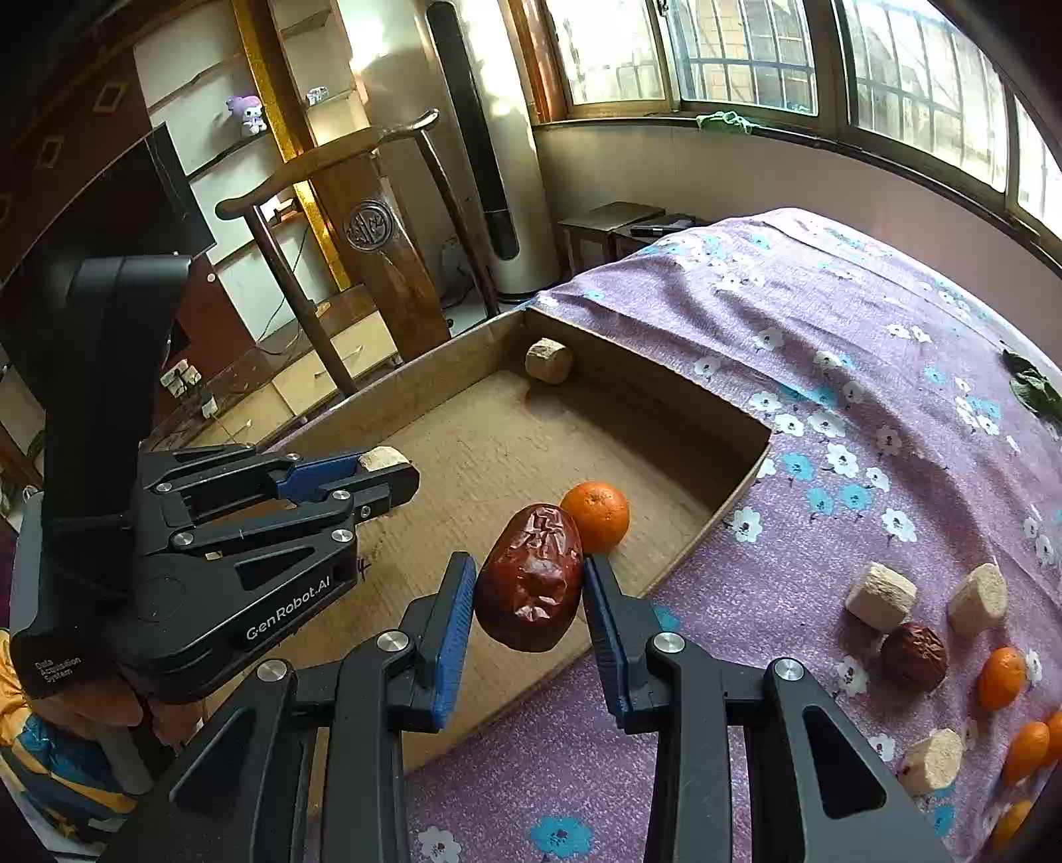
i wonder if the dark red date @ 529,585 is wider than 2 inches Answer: No
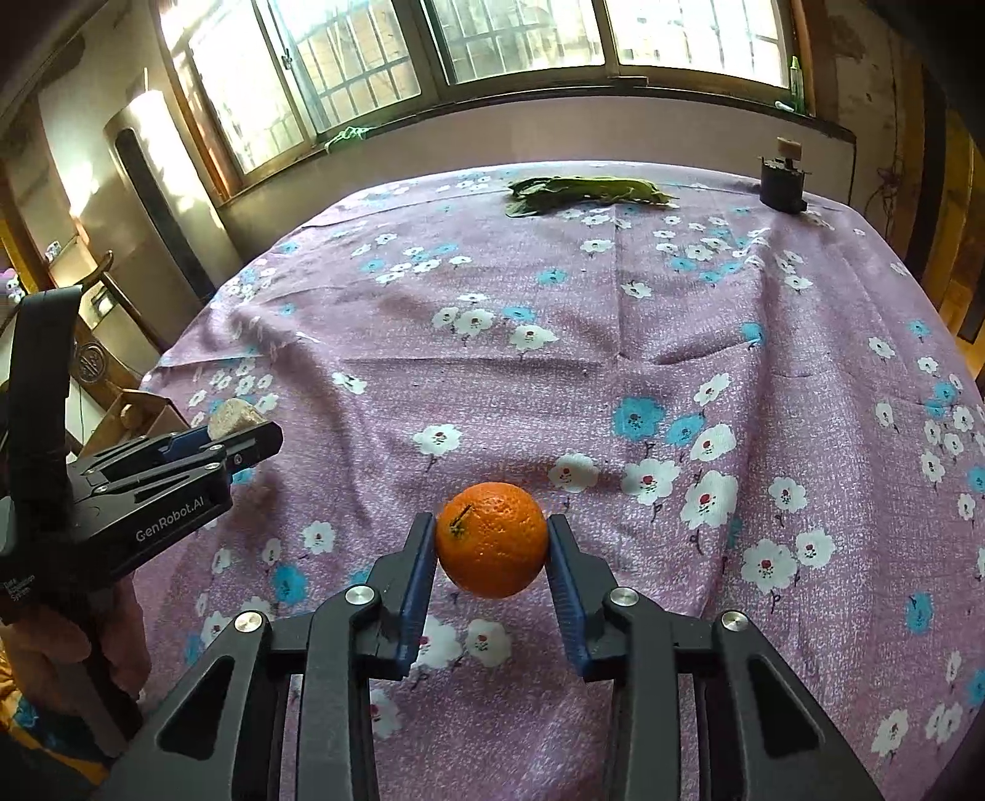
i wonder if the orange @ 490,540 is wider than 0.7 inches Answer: Yes
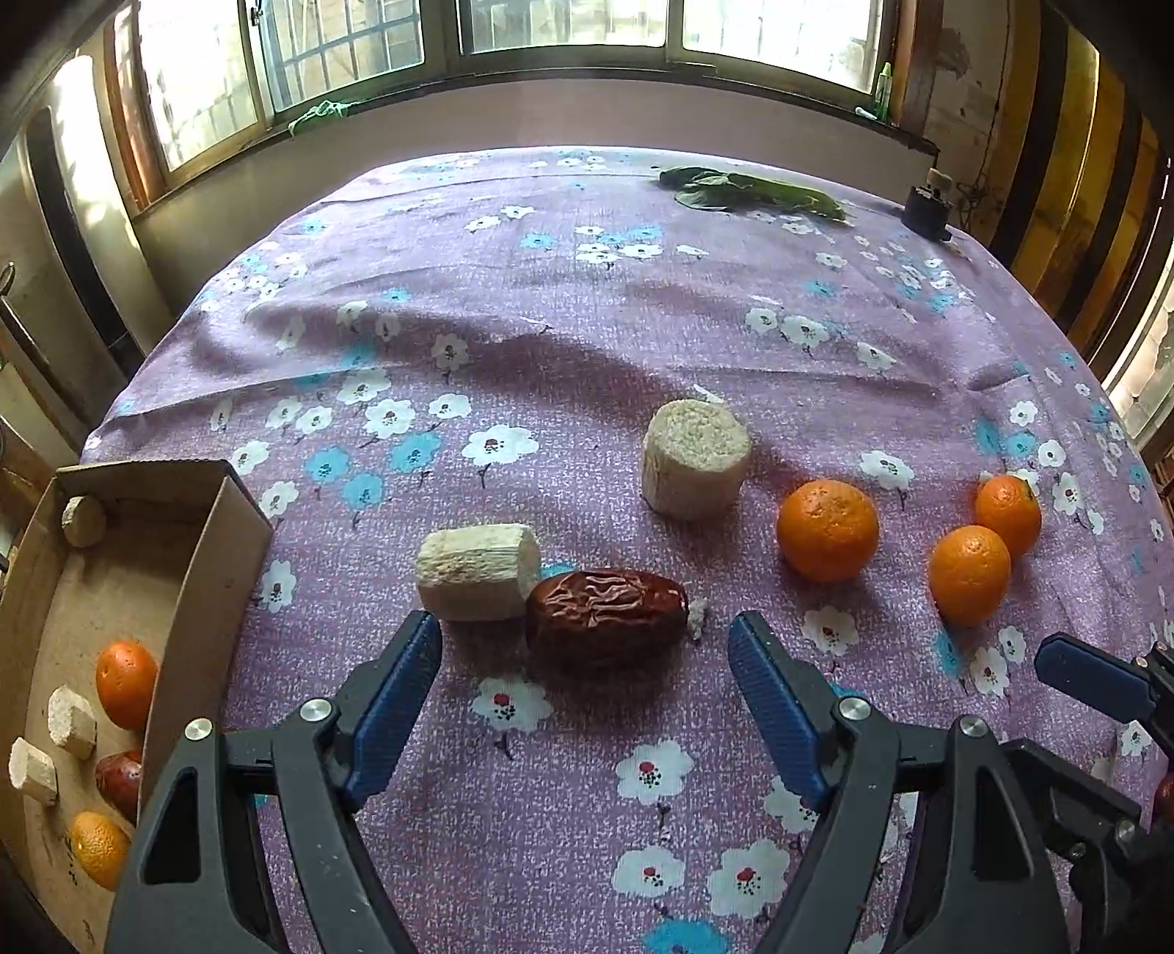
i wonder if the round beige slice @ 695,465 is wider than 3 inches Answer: No
